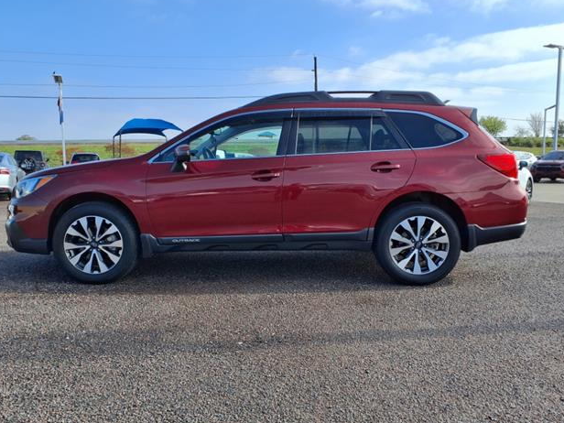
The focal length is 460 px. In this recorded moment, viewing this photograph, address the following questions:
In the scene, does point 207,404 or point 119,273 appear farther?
point 119,273

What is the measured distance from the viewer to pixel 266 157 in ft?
14.7

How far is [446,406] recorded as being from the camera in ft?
7.76

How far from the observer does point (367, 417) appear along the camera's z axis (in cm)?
227

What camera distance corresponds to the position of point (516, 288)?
436cm

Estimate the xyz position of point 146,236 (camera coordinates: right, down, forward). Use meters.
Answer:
(-1.33, 0.25, 4.52)

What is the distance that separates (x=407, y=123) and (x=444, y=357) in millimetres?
2444

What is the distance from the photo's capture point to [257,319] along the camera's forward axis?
142 inches

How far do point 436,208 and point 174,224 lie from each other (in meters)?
2.57

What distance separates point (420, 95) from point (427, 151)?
2.17 ft

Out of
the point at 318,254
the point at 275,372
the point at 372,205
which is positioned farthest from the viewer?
the point at 318,254

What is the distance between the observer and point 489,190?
442 cm

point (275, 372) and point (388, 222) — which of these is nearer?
point (275, 372)

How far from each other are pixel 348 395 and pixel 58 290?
124 inches

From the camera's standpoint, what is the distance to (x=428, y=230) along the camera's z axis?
4454 mm

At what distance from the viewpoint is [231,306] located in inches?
154

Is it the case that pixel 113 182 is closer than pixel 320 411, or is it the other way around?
pixel 320 411

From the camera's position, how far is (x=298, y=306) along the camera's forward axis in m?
3.90

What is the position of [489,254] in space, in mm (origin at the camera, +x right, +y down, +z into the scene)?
(2625, 550, 5800)

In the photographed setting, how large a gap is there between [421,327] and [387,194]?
1.44m

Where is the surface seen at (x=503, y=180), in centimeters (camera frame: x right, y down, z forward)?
(214, -30, 443)

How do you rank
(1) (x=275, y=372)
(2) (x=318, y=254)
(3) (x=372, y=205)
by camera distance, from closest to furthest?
(1) (x=275, y=372)
(3) (x=372, y=205)
(2) (x=318, y=254)

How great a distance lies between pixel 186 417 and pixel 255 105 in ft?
10.5
